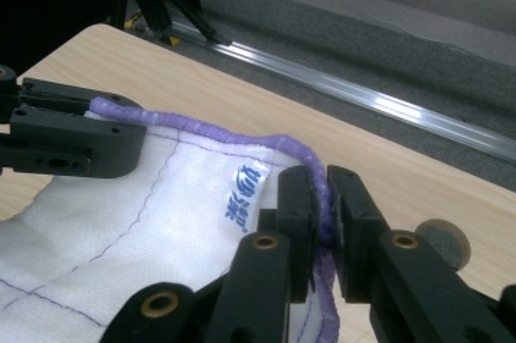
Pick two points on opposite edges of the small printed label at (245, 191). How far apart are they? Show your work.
Real size ~ 2.0 cm
Edge pixels: (236, 222), (255, 162)
Size in pixels = sqrt((255 - 236)**2 + (222 - 162)**2) = 63 px
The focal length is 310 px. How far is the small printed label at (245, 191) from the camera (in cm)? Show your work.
Distance = focal length * real size / size in pixels = 310 * 2.0 / 63 = 9.8 cm
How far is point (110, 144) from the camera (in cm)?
11.3
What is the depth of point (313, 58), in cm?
128.2
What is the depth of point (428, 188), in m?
0.310
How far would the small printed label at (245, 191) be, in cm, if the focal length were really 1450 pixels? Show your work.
Distance = focal length * real size / size in pixels = 1450 * 2.0 / 63 = 46.0 cm
